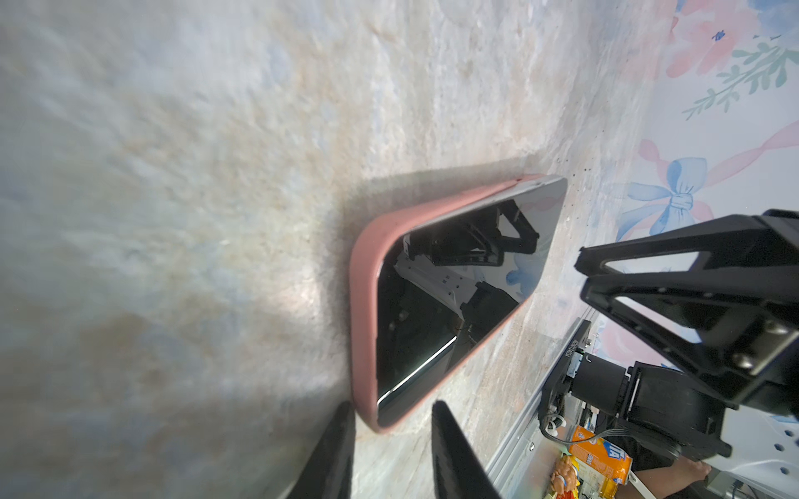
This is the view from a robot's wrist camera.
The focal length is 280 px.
The distance separating the pink phone case at pixel (361, 302) from the fingertips is 4.4 cm.
